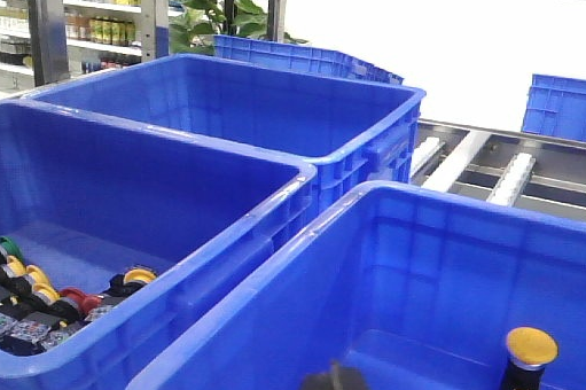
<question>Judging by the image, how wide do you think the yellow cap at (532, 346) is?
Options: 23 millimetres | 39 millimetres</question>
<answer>39 millimetres</answer>
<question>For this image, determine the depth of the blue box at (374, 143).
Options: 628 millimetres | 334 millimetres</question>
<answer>628 millimetres</answer>
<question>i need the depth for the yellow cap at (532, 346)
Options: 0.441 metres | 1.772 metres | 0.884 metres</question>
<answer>0.441 metres</answer>
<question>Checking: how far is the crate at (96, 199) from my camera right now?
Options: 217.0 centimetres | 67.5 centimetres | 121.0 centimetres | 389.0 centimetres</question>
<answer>67.5 centimetres</answer>
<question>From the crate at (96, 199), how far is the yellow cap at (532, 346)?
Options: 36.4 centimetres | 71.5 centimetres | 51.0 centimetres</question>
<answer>51.0 centimetres</answer>
